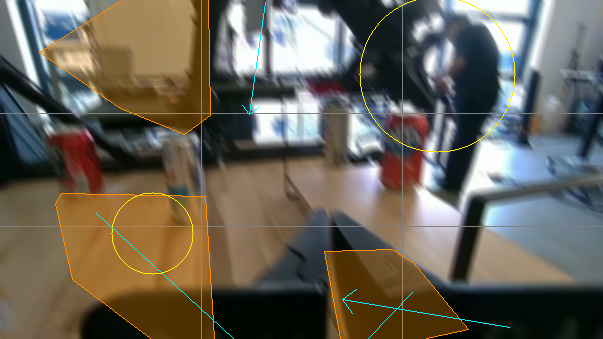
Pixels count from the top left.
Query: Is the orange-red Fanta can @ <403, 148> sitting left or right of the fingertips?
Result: Right.
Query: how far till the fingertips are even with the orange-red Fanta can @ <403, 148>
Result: Approx. 354 millimeters.
